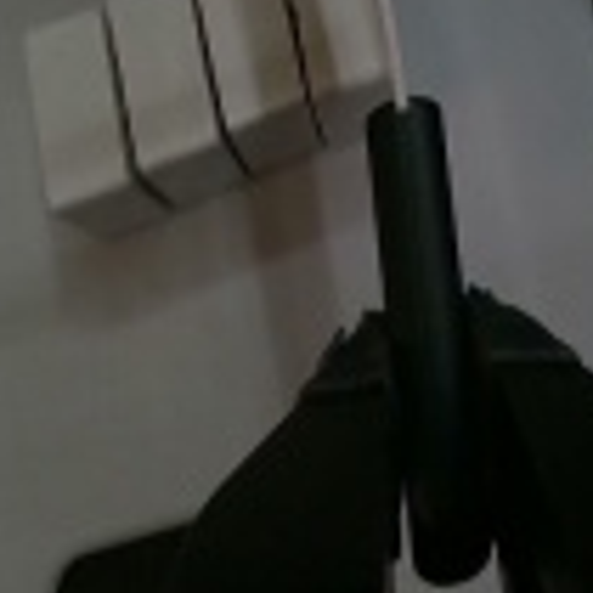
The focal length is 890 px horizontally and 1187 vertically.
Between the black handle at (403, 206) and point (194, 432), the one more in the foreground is the black handle at (403, 206).
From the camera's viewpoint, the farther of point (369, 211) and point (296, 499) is point (369, 211).
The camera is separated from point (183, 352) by 26 centimetres.
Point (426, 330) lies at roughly 12 centimetres from the camera.
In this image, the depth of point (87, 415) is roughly 26 centimetres.
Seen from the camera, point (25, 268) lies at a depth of 27 centimetres.
